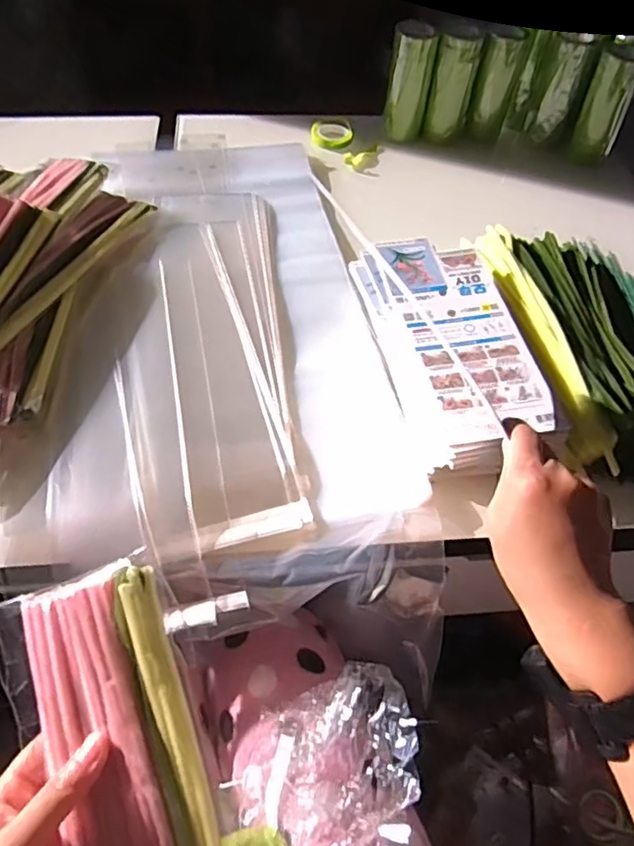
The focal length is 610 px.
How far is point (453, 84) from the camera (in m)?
0.881
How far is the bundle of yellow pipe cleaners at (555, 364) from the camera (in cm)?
62.1
